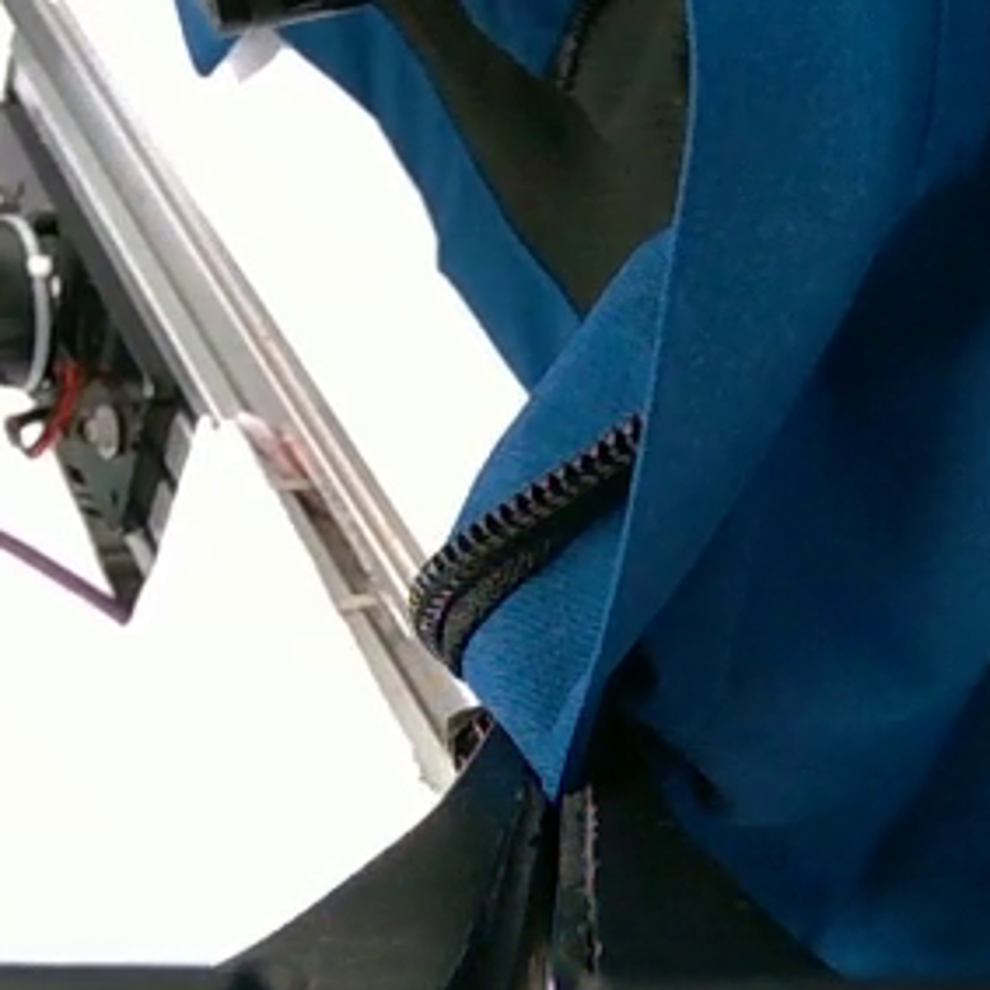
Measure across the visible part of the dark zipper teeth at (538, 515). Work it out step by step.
Physical size: about 2.9 cm
Endpoints: (422, 638), (631, 417)
Apparent size = sqrt((631 - 422)^2 + (638 - 417)^2) = 304 px
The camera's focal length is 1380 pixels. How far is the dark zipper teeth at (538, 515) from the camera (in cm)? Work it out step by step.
Depth = focal length * physical size / apparent size = 1380 * 2.9 / 304 = 13.2 cm
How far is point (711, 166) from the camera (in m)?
0.119
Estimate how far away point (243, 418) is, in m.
0.422
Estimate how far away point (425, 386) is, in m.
0.343
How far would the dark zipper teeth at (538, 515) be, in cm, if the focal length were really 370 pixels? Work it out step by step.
Depth = focal length * physical size / apparent size = 370 * 2.9 / 304 = 3.5 cm
